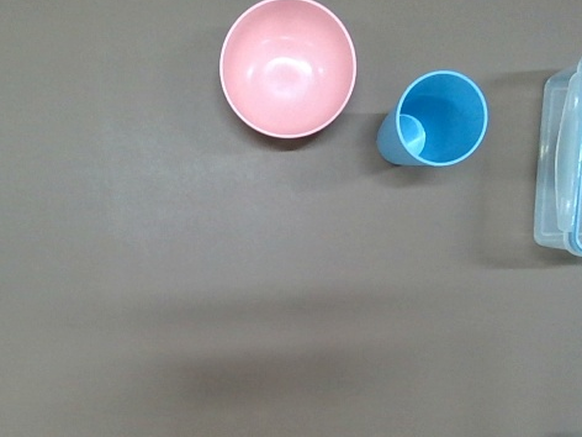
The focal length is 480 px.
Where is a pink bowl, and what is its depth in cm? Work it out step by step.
Position in the image: (287, 56)
Edge pixels: (220, 67), (355, 67)
Size in the image = 355 - 220 = 135 px
Actual size ≈ 13.6 cm
Distance from the camera = focal length · actual size / size in the image = 480 · 13.6 / 135 = 48.4 cm
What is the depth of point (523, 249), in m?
0.547
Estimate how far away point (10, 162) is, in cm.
52.7
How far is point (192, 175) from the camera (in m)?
0.532
